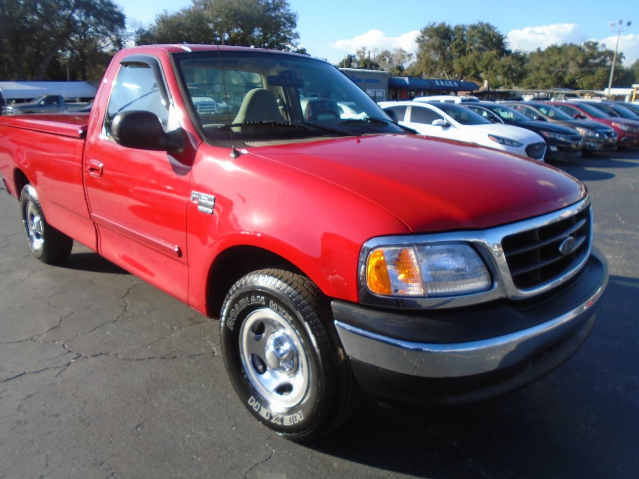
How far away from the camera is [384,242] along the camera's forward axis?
1.99m

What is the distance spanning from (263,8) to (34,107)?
2597cm

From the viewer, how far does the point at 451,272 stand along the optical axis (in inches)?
79.4

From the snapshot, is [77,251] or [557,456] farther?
[77,251]

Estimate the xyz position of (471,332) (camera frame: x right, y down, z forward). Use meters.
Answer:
(0.56, 0.35, 1.96)

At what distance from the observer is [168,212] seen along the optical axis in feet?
9.50

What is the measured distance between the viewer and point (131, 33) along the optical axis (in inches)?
1913

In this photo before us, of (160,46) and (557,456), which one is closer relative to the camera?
(557,456)

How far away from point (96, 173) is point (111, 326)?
1098mm

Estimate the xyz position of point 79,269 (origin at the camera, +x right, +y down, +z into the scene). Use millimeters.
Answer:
(-2253, 286, 4961)

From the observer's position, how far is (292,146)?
275cm

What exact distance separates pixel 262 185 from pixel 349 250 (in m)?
0.58

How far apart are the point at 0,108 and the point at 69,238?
83.5 feet

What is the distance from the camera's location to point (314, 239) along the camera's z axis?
2.13m

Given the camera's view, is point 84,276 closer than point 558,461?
No

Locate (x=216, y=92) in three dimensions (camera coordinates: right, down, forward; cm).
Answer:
(-62, -88, 316)

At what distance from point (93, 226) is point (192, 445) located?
76.4 inches

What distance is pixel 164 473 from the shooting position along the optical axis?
92.7 inches

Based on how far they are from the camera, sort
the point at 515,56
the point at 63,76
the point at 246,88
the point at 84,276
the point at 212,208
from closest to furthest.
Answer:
the point at 212,208, the point at 246,88, the point at 84,276, the point at 63,76, the point at 515,56

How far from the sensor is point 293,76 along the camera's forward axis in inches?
144

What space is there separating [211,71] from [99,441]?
7.03 feet

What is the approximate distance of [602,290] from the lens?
2.60 m

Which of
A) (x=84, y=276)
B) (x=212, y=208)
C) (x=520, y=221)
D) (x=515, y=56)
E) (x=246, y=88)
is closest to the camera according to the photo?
(x=520, y=221)
